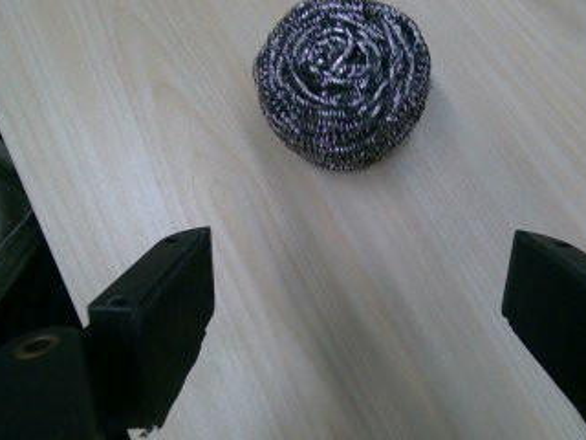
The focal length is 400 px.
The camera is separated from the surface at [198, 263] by four inches.
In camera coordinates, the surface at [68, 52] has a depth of seven inches.
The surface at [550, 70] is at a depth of six inches.
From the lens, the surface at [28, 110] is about seven inches away.
